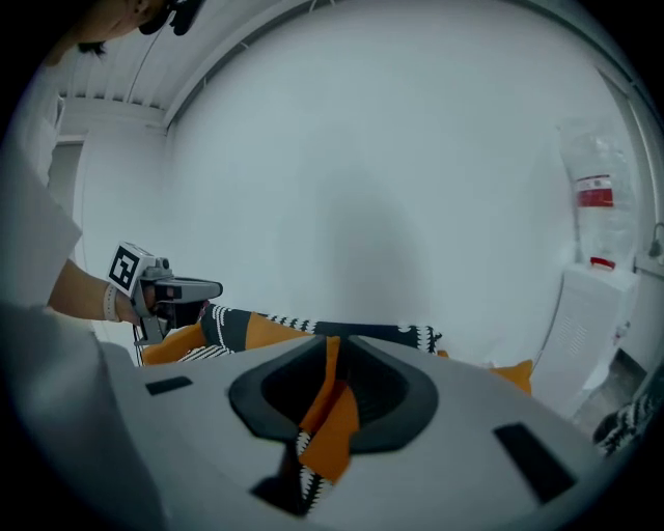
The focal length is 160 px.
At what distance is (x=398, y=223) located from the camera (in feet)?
1.622

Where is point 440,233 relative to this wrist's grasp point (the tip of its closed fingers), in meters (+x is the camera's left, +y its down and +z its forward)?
(-0.351, -0.145, 0.346)

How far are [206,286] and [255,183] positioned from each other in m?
0.659

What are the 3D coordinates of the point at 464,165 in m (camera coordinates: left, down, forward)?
(-0.420, -0.314, 0.374)

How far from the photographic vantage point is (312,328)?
660 mm

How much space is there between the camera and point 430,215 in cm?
45.3

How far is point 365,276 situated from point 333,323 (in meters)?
0.263

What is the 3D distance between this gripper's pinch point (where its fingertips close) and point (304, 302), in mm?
625

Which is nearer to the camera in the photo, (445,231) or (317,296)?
(445,231)

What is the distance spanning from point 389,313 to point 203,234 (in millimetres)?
1273

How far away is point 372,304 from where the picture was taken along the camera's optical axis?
58.6cm

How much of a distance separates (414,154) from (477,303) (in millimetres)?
567

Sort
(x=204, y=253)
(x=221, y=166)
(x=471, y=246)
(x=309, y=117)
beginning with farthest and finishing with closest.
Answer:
1. (x=204, y=253)
2. (x=221, y=166)
3. (x=309, y=117)
4. (x=471, y=246)

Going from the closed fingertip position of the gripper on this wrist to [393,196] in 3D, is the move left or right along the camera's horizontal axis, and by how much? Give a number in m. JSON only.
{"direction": "right", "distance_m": 0.202}

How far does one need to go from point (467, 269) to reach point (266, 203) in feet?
2.811

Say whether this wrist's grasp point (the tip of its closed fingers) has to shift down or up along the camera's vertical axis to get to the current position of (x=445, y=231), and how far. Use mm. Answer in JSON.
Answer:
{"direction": "up", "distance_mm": 151}

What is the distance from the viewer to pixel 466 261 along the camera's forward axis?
0.435 metres

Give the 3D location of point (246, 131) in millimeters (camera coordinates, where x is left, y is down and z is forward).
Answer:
(486, -716, 639)

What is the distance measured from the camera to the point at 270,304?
2.595 ft

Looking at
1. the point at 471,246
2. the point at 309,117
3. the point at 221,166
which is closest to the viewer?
the point at 471,246

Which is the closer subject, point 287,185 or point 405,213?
point 405,213

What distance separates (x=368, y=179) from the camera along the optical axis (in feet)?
1.636

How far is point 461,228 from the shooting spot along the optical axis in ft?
1.389

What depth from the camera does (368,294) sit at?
583mm

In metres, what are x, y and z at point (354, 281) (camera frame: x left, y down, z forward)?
(-0.073, 0.076, 0.593)

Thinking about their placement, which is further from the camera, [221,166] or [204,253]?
[204,253]

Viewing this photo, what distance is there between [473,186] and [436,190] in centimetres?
13.2
